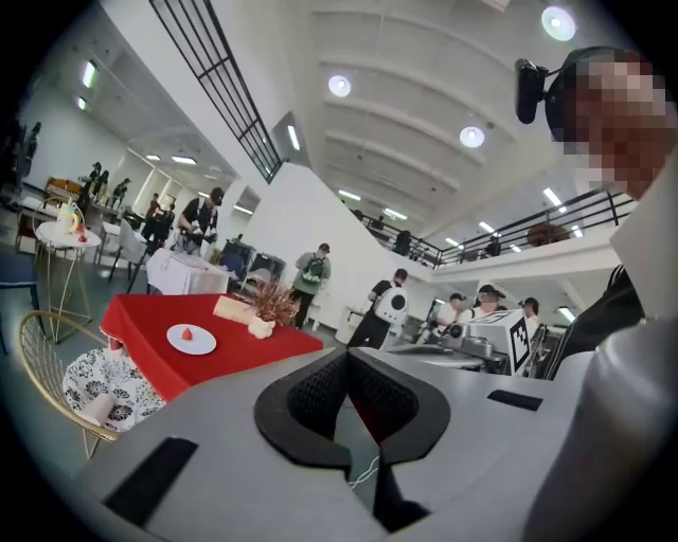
the spot at pixel (x=261, y=159) z distance from camera (m) = 3.35
farther target (the spot at pixel (x=378, y=212), the spot at pixel (x=357, y=129)) = spot at pixel (x=378, y=212)
distance from camera to the spot at pixel (x=364, y=282) (m) = 3.66
viewer distance to the spot at pixel (x=201, y=264) (m) = 1.48
